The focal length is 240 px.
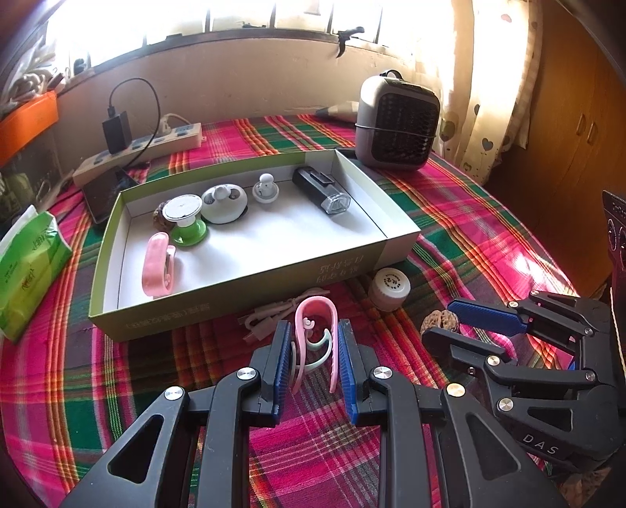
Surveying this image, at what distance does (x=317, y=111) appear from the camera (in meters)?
0.454

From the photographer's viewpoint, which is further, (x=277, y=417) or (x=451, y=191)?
(x=451, y=191)

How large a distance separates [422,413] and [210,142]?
431mm

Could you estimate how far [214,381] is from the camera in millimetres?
121

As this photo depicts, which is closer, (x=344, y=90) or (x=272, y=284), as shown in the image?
(x=272, y=284)

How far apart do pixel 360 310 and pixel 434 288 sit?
7.1 cm

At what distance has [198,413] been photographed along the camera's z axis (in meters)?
0.061

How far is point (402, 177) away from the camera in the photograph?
30.6 centimetres

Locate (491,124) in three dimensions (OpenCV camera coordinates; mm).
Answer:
(636, -506, 569)

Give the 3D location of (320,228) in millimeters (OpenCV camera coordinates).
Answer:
(7, -33, 213)

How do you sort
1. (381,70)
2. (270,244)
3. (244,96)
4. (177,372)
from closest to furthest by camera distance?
1. (177,372)
2. (270,244)
3. (244,96)
4. (381,70)

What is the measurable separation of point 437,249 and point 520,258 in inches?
6.02

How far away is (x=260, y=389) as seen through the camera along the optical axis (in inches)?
2.94

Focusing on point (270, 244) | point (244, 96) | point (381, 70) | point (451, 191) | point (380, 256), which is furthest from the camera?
point (381, 70)

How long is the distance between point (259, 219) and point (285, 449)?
182 millimetres

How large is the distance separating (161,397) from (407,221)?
0.637 feet

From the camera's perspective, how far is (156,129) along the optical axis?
0.272m

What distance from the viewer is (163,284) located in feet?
0.454

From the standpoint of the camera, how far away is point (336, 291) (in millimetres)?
172

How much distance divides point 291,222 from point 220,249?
0.069 m

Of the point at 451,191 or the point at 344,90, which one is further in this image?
the point at 344,90

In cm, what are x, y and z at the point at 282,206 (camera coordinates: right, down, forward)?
(-2.9, -5.7, 22.8)

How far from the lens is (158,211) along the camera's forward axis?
17.6 centimetres
